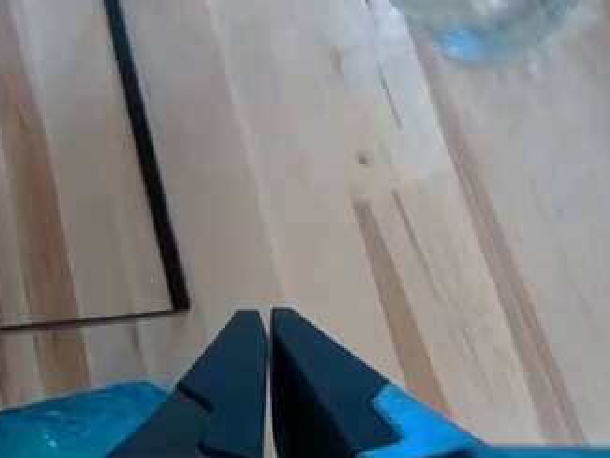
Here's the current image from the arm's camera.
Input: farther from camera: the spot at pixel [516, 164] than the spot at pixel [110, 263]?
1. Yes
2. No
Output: 2
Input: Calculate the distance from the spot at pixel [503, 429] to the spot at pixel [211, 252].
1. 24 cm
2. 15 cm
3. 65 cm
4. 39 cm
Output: 2
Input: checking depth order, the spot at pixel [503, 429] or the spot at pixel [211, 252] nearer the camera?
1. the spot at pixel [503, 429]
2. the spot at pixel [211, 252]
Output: 1
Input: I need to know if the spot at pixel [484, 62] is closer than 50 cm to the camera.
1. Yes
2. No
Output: 1
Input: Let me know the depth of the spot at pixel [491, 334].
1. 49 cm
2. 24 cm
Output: 2
